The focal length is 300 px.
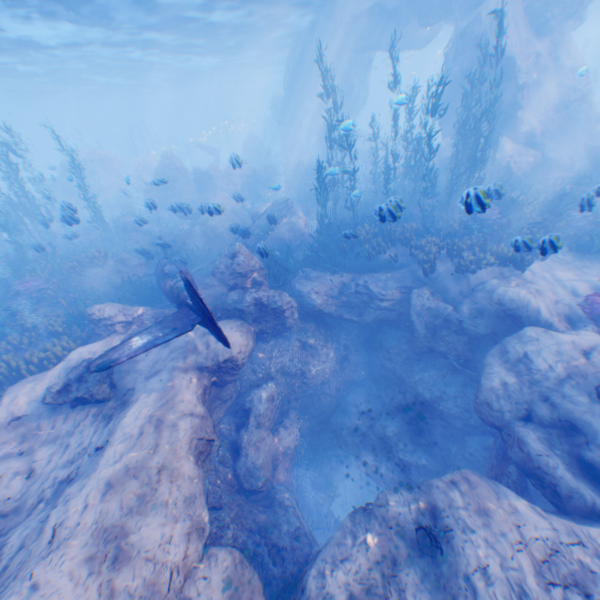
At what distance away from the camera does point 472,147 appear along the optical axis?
13.6 meters

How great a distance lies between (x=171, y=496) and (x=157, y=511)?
308 mm

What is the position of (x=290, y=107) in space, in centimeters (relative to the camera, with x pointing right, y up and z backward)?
(-113, 2220, -3456)

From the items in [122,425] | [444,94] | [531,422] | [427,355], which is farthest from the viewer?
[444,94]

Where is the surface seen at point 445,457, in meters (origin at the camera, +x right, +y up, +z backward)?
(5.28, -5.69, -10.88)

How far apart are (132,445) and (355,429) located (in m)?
9.68

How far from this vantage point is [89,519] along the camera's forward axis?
5035 mm

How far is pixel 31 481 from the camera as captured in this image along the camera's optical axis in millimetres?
6297

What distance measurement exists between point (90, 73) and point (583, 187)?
46158 millimetres

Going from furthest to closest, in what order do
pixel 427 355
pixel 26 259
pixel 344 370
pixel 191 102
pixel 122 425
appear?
1. pixel 191 102
2. pixel 26 259
3. pixel 344 370
4. pixel 427 355
5. pixel 122 425

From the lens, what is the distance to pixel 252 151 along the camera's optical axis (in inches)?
1407

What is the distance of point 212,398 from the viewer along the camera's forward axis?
29.1ft

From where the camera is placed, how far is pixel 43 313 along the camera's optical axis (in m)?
12.6

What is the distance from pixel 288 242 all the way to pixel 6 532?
13.7 metres

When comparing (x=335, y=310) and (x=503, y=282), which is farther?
(x=335, y=310)

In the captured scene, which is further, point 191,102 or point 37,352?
point 191,102

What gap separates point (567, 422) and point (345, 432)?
825 centimetres

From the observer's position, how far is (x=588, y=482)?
614 cm

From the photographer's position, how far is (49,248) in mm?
16406

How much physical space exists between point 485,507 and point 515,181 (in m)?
18.9

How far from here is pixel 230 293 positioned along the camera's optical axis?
34.6 ft

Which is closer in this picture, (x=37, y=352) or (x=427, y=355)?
(x=37, y=352)

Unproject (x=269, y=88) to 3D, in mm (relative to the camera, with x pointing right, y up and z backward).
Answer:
(-8100, 56199, -79750)
